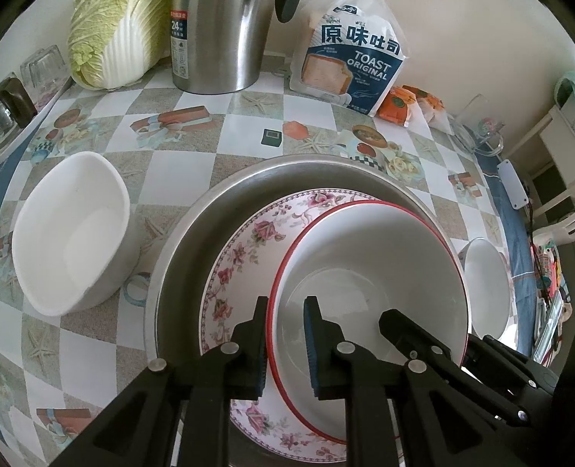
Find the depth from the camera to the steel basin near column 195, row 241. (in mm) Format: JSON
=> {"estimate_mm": 121}
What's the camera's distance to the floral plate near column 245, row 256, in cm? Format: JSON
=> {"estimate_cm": 13.4}
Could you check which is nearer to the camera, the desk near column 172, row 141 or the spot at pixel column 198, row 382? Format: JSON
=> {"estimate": "spot at pixel column 198, row 382"}
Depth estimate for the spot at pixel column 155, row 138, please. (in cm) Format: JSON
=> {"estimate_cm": 20.6}
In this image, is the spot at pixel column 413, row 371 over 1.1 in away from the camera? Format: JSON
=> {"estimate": true}
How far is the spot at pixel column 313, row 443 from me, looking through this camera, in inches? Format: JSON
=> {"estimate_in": 3.9}
